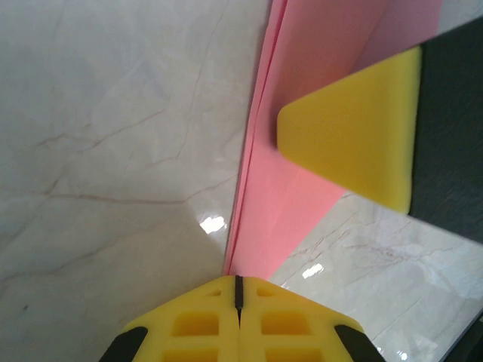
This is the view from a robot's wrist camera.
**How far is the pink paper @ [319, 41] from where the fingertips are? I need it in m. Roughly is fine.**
0.08

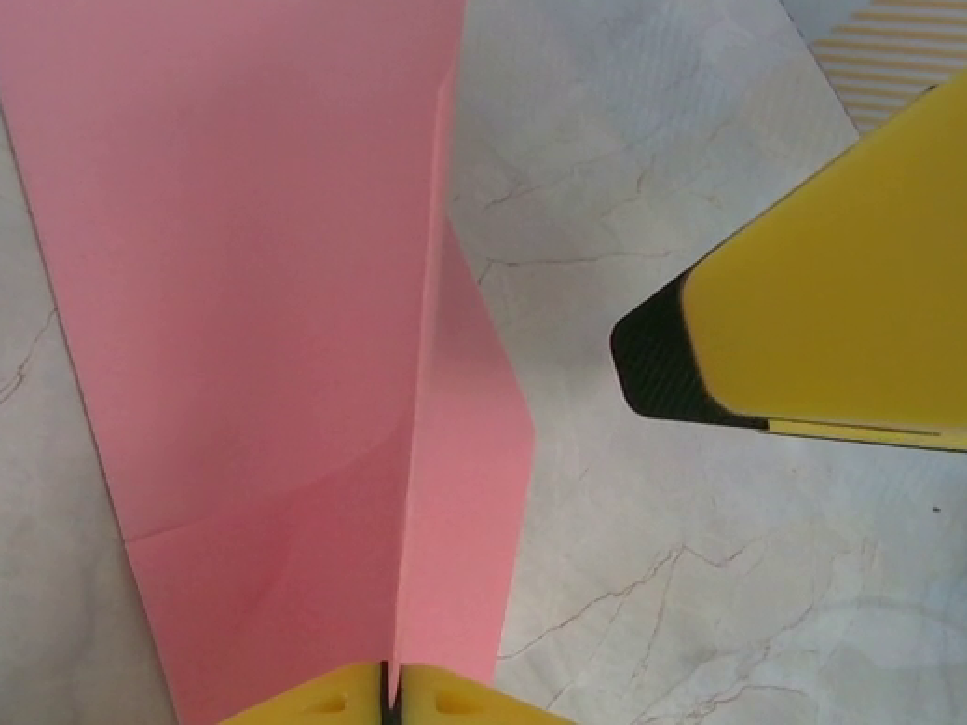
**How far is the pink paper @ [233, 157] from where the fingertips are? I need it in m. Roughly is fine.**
0.10

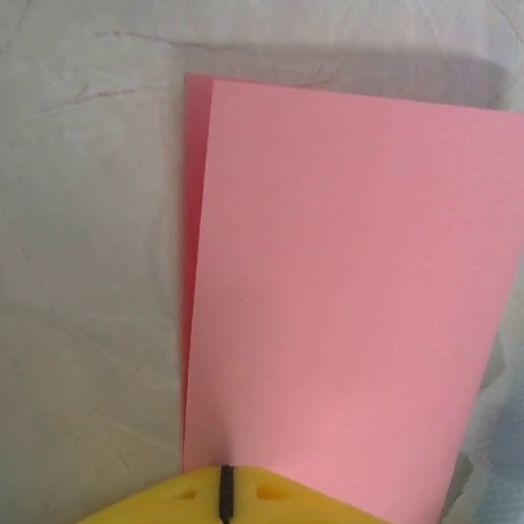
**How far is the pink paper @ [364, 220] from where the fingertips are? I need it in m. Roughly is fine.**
0.06

